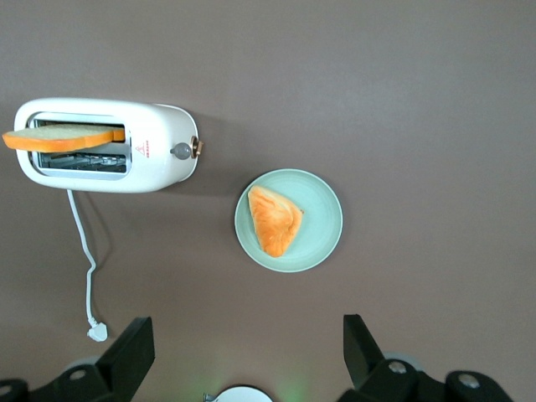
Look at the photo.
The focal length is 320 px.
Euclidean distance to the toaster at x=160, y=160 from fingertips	344 millimeters
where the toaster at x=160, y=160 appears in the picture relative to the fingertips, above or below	above
